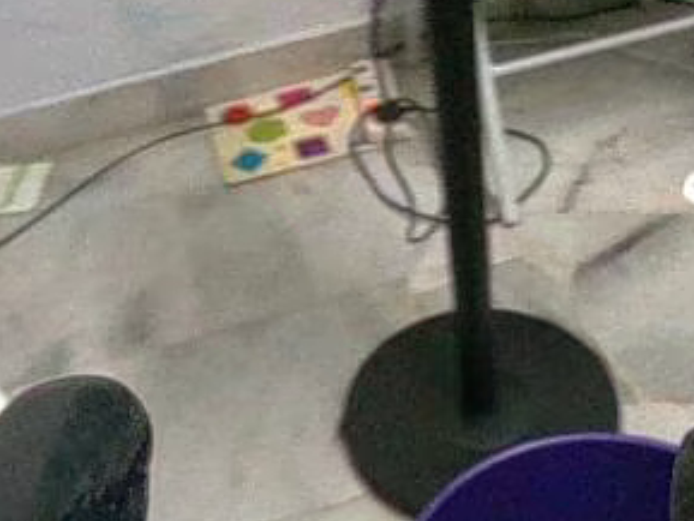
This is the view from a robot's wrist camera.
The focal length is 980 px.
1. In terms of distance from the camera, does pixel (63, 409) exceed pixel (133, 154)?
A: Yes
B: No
B
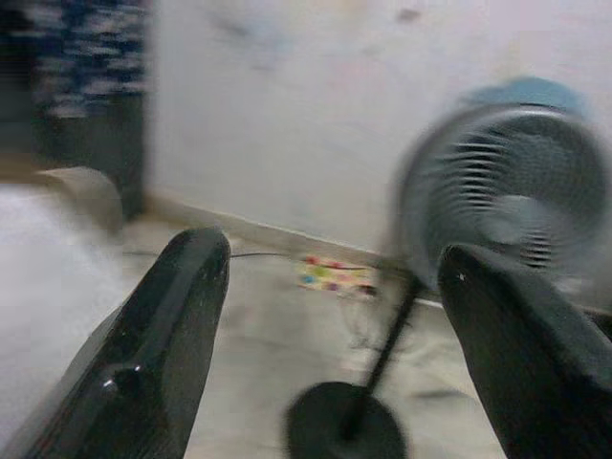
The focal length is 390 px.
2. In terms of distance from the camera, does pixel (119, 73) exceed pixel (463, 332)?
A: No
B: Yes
B
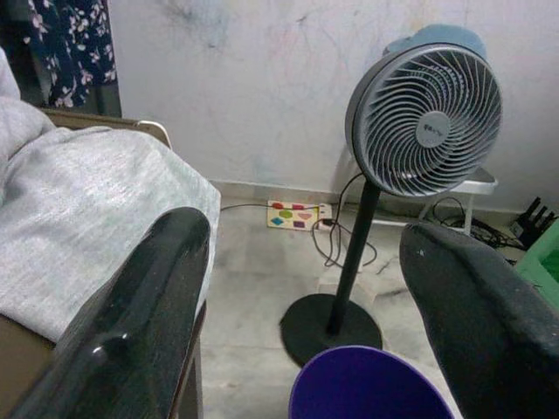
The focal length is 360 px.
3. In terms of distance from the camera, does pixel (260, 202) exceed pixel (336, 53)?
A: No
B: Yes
B
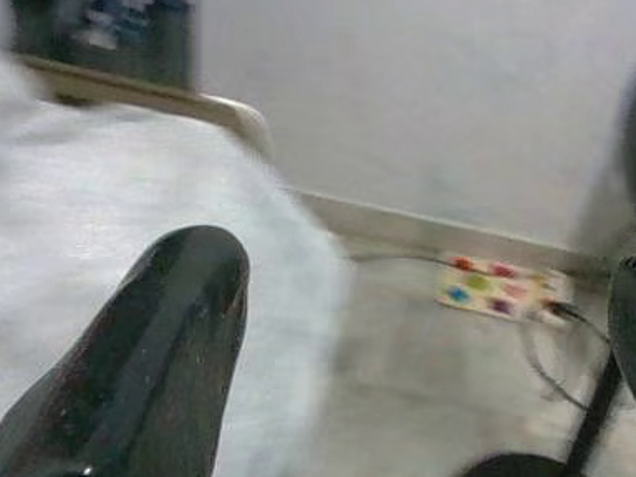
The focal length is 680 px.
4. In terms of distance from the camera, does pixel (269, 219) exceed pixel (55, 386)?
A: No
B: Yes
B
